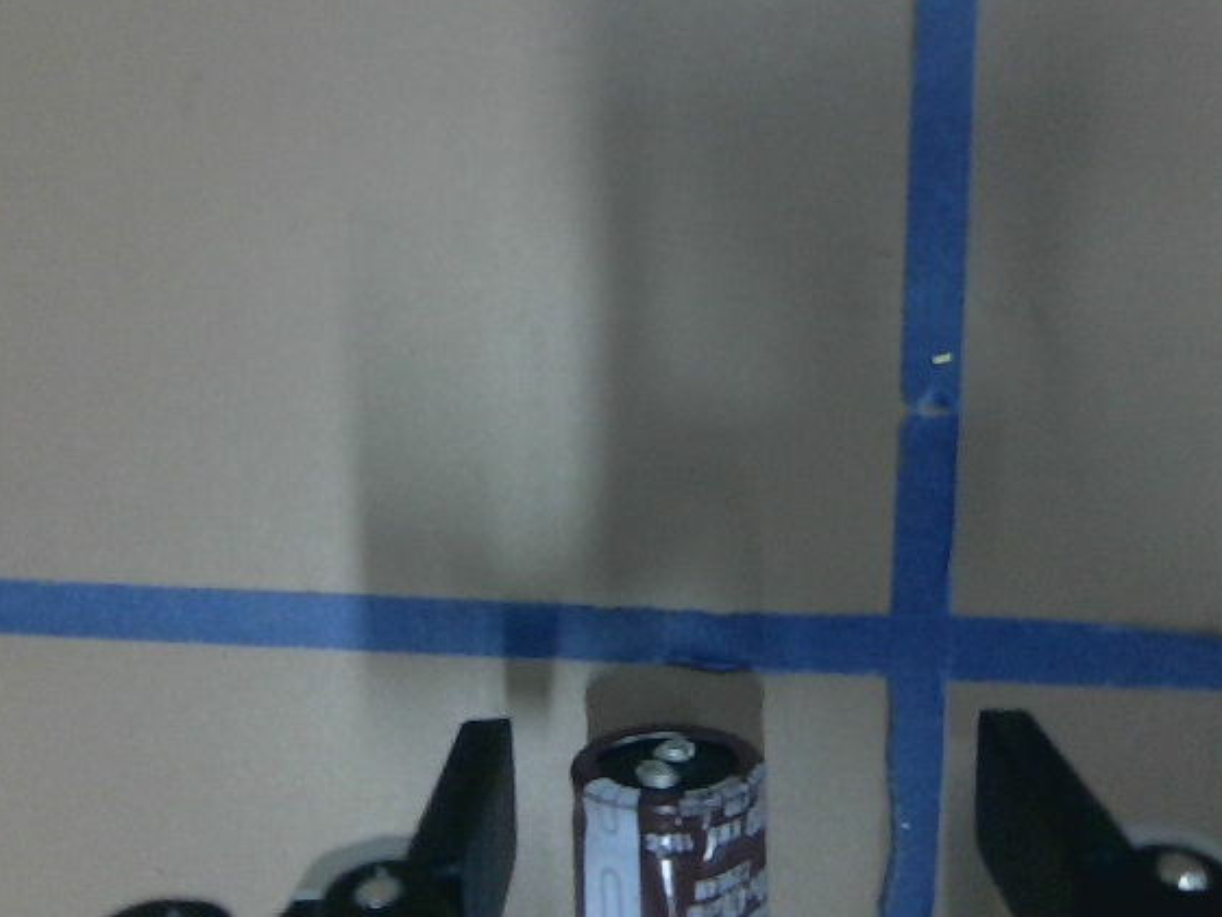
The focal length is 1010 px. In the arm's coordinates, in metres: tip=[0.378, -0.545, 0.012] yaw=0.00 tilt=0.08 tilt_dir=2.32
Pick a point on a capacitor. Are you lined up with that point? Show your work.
Capacitor: pixel (667, 822)
Spot straight below the gripper: (739, 759)
Offset right in the image: about -0.011 m
Offset up in the image: about -0.003 m
Image right, in the arm's axes = (cos(yaw), sin(yaw)) = (cos(0.00), sin(0.00)) = (1.000, 0.000)
Image up, in the arm's axes = (-sin(yaw), cos(yaw)) = (0.000, 1.000)
Move = offset right * image right + offset up * image up = -0.011 * (1.000, 0.000) + (-0.003) * (0.000, 1.000) = (-0.011, -0.003) m
New position = tip + move = (0.378, -0.545) + (-0.011, -0.003) = (0.367, -0.548) m
Length of the move = sqrt((-0.011)^2 + (-0.003)^2) = 0.011 m
Lined up (within 0.02 m)? 0.011 < 0.02, so yes
